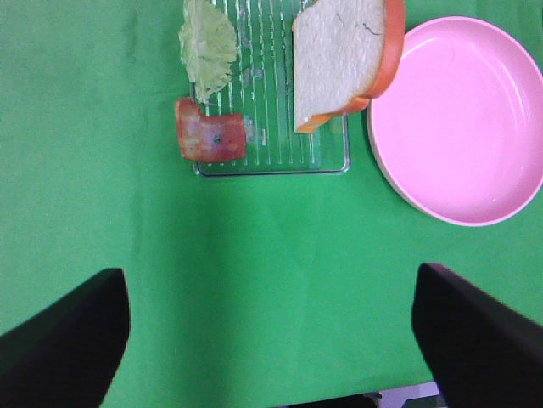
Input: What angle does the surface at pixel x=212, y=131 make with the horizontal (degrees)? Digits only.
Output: 6
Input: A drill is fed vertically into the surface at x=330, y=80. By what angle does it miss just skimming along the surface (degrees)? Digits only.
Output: 10
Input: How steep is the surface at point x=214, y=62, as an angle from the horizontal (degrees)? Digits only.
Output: 25
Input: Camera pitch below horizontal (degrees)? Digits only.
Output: 75
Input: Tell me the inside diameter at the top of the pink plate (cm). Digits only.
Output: 19.8
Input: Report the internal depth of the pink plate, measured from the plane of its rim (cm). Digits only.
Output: 2.8
